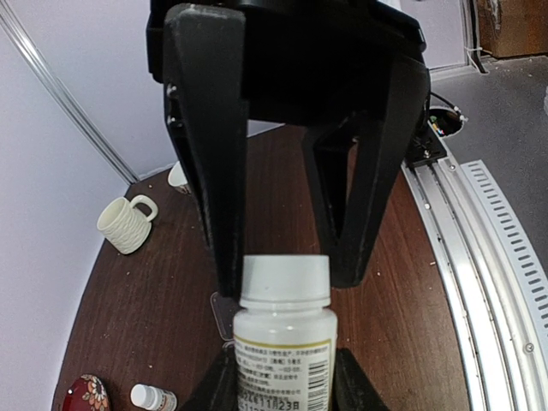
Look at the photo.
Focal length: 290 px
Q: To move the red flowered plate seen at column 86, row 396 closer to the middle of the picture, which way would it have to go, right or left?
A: right
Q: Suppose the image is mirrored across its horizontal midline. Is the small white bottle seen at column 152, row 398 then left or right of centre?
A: left
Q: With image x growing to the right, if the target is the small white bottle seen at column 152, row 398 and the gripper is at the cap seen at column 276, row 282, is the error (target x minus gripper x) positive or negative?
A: negative
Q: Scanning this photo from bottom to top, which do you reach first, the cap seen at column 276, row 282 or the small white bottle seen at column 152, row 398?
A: the small white bottle
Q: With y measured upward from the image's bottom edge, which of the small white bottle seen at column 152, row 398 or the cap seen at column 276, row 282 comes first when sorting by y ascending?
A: the small white bottle
